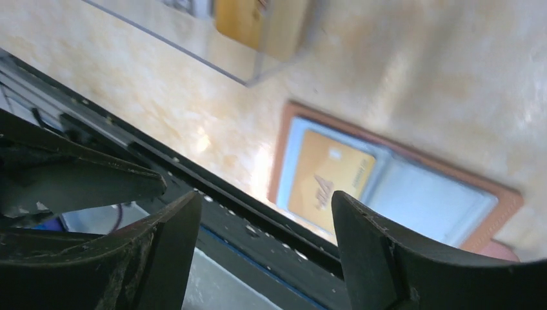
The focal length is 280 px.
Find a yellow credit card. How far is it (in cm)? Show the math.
Location: (335, 166)
Edges: (296, 171), (359, 197)
Apparent size = √((359 - 296)² + (197 - 171)²) = 68 px
Actual size ≈ 5.3 cm
Depth = focal length × actual size / apparent size = 280 × 5.3 / 68 = 21.8 cm
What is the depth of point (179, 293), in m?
0.113
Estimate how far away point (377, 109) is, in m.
0.180
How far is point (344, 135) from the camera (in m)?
0.196
